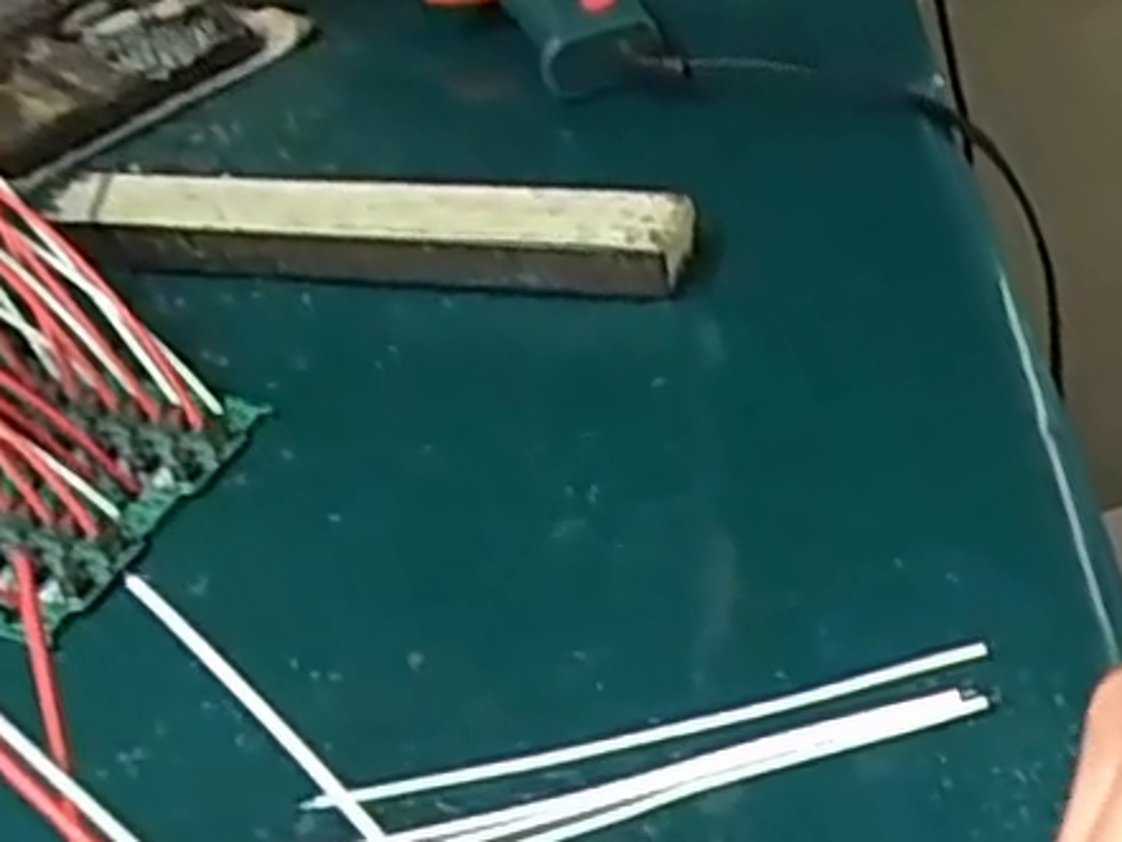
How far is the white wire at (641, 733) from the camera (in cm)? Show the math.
Edges: (361, 802), (990, 652)
Real size ≈ 13.4 cm
Apparent size = √((990 - 361)² + (802 - 652)²) = 647 px
Focal length ≈ 1510 px
Distance = focal length × real size / apparent size = 1510 × 13.4 / 647 = 31.3 cm
